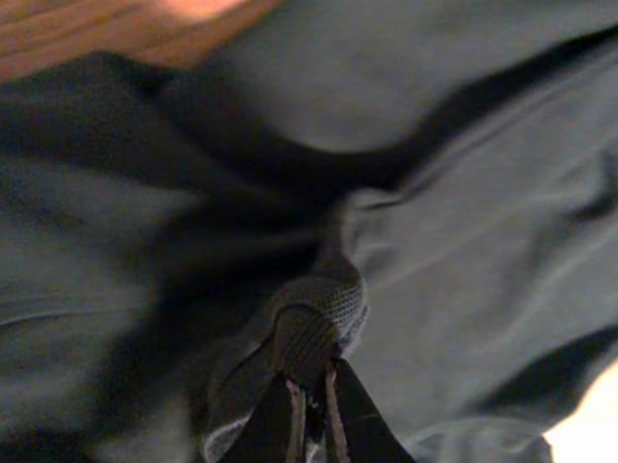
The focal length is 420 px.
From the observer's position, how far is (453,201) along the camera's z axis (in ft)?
0.597

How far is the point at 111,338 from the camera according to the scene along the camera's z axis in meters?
0.177

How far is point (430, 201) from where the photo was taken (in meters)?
0.179

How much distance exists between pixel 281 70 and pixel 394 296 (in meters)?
0.116

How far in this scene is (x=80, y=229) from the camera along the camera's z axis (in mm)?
155

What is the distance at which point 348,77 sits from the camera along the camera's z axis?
16.1cm

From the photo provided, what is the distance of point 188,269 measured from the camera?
0.565 feet

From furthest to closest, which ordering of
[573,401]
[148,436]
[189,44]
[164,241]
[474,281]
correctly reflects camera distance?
[573,401] > [474,281] > [148,436] > [164,241] > [189,44]

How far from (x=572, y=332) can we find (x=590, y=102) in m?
0.140

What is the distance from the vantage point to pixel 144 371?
182 millimetres

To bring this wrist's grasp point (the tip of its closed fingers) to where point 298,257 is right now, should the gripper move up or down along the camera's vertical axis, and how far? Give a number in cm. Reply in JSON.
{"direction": "up", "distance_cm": 2.3}

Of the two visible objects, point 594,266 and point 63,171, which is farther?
point 594,266

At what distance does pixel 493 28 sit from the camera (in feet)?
0.555

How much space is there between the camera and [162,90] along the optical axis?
0.479ft

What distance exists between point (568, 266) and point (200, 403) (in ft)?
0.651

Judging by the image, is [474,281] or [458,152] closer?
[458,152]

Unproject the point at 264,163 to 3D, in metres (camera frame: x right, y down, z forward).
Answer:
(-0.017, -0.027, 0.165)

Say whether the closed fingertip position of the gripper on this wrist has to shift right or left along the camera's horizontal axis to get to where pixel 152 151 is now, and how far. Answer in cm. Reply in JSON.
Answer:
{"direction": "left", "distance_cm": 5.7}

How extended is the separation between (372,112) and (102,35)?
0.326 ft

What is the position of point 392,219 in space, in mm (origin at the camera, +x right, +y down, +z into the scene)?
(35, -5, 176)

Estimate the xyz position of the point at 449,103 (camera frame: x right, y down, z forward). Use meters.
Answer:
(0.059, -0.054, 0.174)

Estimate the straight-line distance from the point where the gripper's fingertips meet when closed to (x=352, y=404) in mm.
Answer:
28

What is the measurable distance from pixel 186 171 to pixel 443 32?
116 millimetres

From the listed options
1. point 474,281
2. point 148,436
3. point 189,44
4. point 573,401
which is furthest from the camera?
point 573,401

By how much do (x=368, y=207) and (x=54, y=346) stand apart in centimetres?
14.1

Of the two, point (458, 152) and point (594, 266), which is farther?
point (594, 266)

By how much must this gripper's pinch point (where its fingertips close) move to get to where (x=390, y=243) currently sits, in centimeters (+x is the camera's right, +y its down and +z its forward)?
(3.4, -2.9, 8.5)
